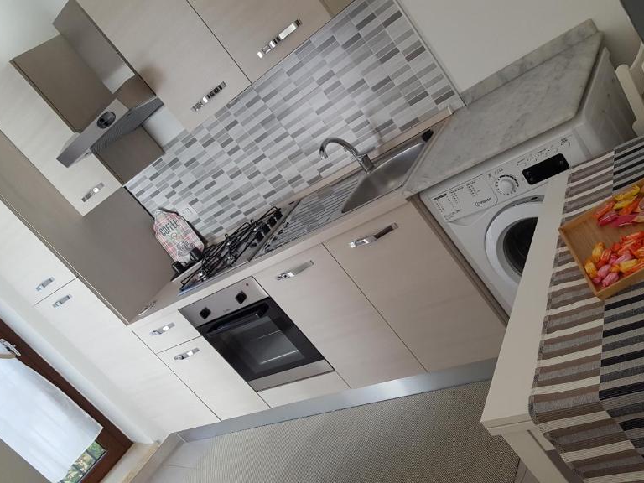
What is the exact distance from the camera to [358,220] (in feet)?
7.89

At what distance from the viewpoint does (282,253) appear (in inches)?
106

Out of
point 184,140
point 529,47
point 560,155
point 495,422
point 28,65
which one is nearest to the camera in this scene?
point 495,422

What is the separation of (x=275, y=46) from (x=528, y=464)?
1.82m

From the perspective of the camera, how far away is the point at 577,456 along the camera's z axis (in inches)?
39.6

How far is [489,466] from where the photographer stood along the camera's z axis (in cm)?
228

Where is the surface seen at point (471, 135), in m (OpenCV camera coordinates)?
(0.54, -0.39, 2.29)

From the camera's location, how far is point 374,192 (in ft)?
9.36

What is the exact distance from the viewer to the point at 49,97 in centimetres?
292

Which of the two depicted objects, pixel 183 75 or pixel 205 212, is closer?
pixel 183 75

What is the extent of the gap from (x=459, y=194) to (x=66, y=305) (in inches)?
94.8

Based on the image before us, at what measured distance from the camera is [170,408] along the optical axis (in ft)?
12.9

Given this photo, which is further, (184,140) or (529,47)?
(184,140)

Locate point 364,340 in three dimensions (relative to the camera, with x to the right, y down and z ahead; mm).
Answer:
(190, 444, 2836)

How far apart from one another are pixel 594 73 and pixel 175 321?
232 centimetres

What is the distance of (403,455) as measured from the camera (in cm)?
266

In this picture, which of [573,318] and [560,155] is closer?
[573,318]

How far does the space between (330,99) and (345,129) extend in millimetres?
154

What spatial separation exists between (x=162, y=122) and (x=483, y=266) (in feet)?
6.60

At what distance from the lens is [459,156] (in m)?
2.16

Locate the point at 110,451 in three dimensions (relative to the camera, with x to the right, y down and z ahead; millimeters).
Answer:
(-1482, 1473, 4529)

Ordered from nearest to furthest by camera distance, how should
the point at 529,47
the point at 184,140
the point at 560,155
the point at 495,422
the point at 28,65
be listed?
the point at 495,422 → the point at 560,155 → the point at 529,47 → the point at 28,65 → the point at 184,140

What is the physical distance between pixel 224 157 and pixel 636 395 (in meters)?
2.78
